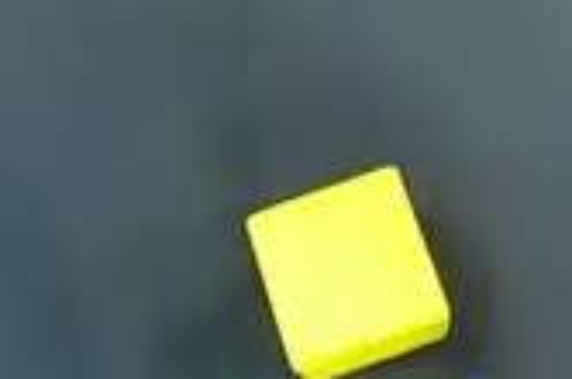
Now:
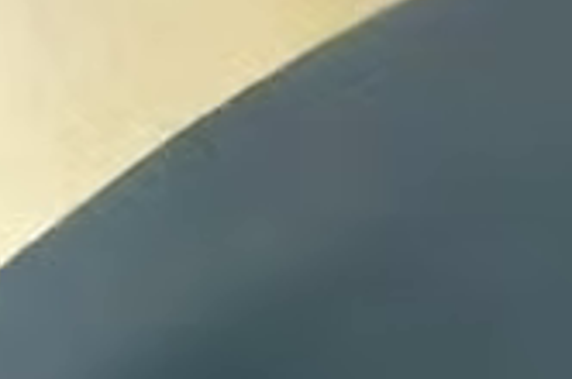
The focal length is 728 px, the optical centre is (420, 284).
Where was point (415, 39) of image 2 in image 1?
out of view
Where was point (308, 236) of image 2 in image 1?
out of view
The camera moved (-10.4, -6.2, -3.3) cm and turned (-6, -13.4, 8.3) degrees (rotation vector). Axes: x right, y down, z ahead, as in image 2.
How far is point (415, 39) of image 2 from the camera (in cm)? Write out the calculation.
In image 1: out of view, so can't triangulate
Estimated depth: about 23.5 cm
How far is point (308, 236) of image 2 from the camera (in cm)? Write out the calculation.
In image 1: out of view, so can't triangulate
Estimated depth: about 24.1 cm
